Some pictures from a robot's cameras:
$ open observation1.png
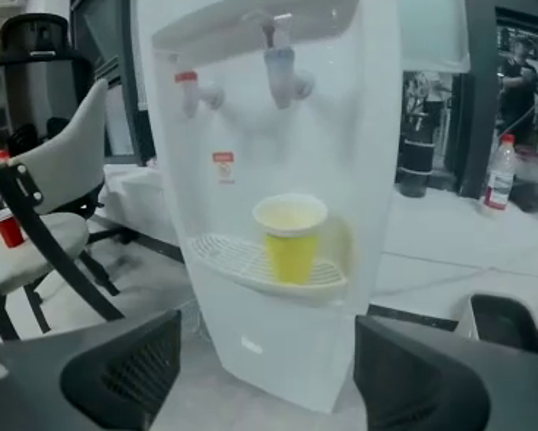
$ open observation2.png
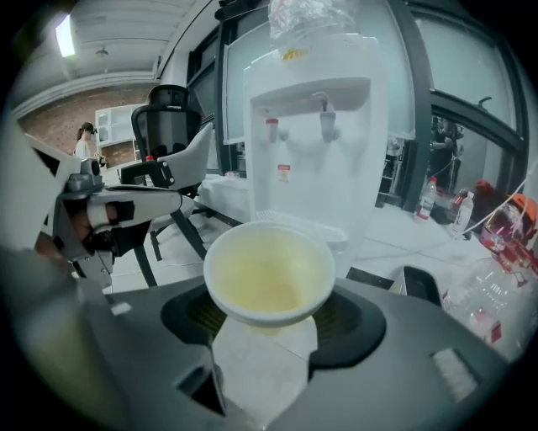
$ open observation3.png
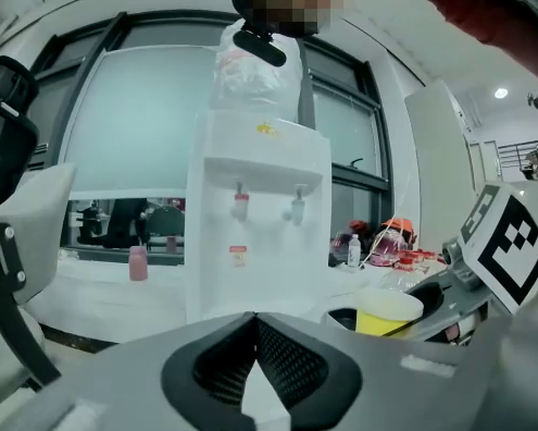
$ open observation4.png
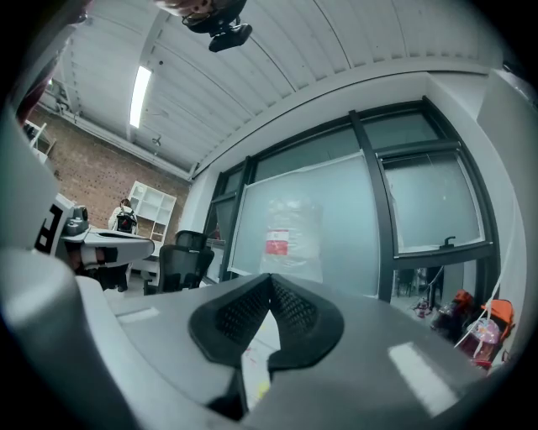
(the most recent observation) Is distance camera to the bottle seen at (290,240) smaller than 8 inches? no
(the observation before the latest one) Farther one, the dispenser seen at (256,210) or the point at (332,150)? point at (332,150)
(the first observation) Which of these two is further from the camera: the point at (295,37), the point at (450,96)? point at (450,96)
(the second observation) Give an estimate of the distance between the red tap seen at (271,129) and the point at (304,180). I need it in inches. 4.9
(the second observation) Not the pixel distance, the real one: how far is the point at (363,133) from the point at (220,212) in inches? 47.1
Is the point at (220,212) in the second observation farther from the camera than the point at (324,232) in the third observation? yes
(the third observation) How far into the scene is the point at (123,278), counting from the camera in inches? 17.9
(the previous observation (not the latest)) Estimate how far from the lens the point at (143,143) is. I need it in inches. 30.3
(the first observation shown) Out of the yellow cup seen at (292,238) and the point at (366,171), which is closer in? point at (366,171)
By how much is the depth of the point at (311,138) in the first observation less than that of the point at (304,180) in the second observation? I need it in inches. 2.2
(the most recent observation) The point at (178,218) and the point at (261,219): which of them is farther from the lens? point at (178,218)
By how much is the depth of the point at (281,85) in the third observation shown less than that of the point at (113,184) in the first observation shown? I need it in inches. 26.6
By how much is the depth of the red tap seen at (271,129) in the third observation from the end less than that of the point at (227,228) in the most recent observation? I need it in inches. 69.6
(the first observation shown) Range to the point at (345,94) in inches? 7.0
